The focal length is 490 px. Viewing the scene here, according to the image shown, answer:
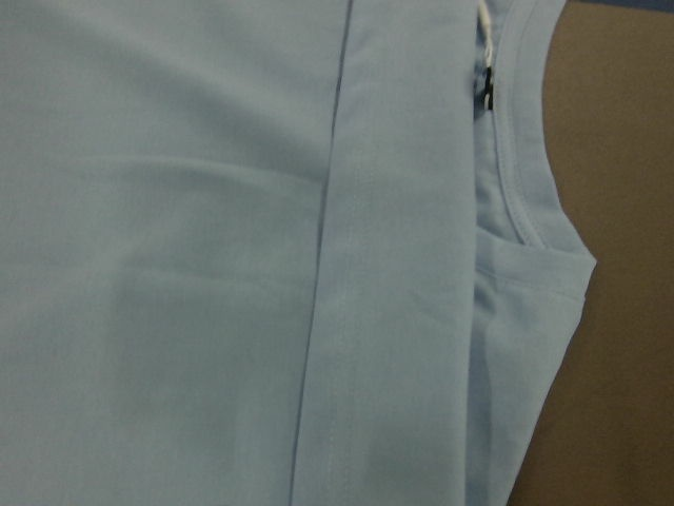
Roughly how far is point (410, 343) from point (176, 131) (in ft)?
0.47

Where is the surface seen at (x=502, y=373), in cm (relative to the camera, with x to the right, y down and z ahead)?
(6.5, 4.8, 19.3)

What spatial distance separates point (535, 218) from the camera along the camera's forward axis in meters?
0.21

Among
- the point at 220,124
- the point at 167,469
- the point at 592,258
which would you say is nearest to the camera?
the point at 167,469

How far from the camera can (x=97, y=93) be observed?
23.6 centimetres

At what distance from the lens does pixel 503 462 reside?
183 millimetres

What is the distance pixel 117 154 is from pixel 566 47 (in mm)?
225

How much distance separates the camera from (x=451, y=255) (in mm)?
209

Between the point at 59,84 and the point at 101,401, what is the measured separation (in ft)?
0.51

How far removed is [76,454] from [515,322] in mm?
179

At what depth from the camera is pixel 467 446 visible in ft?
0.61

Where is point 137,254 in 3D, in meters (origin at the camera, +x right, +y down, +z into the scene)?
(-0.087, 0.001, 0.210)

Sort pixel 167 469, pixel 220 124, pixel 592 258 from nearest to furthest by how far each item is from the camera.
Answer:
pixel 167 469 < pixel 592 258 < pixel 220 124

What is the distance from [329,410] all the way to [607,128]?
18.2 centimetres

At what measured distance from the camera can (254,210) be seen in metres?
0.22

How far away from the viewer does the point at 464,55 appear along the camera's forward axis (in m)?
0.24

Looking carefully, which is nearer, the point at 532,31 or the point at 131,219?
the point at 131,219

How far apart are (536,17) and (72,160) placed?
239 millimetres

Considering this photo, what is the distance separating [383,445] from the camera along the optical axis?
0.608 ft

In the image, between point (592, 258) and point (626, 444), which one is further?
point (592, 258)

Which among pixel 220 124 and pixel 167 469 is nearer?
pixel 167 469

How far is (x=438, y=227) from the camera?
0.698 feet

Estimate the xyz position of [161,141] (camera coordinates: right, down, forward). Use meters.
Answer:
(-0.082, -0.051, 0.227)
